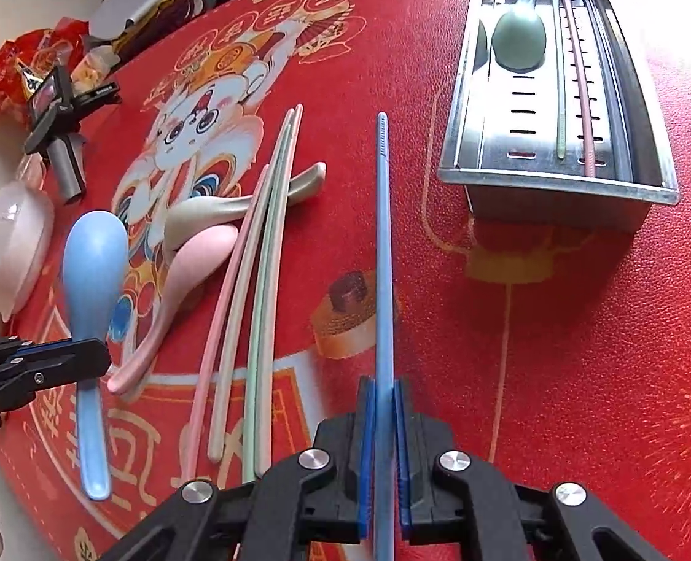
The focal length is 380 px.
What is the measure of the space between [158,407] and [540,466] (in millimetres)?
226

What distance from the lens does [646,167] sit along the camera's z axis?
0.398 ft

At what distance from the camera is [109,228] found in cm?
16.7

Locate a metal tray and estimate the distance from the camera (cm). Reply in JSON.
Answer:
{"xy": [557, 186], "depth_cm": 11.9}

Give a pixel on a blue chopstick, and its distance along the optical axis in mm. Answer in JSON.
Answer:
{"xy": [382, 250], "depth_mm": 147}

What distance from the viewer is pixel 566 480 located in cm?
11.6

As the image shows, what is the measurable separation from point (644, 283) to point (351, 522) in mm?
150

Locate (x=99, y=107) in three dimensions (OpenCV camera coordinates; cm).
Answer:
(-38.0, -26.2, 44.0)

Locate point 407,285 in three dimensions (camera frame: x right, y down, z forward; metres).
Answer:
(0.029, 0.002, 0.176)

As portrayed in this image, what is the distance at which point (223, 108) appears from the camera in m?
0.315

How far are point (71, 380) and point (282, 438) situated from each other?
110mm

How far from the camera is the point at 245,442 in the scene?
17.6 cm

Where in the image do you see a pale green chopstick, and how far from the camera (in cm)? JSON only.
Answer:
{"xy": [562, 112], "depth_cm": 17.0}

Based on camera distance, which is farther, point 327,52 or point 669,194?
point 327,52

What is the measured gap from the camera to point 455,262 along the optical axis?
170 mm

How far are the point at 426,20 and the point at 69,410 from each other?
47.1 cm

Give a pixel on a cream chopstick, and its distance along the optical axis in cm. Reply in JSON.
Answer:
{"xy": [242, 280], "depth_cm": 21.0}

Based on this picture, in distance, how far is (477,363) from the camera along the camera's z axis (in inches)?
5.89

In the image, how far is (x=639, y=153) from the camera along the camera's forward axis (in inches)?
5.16

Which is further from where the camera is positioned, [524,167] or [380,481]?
[524,167]

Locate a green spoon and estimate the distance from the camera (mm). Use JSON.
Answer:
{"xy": [520, 38], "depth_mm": 183}

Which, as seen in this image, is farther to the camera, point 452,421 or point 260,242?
point 260,242
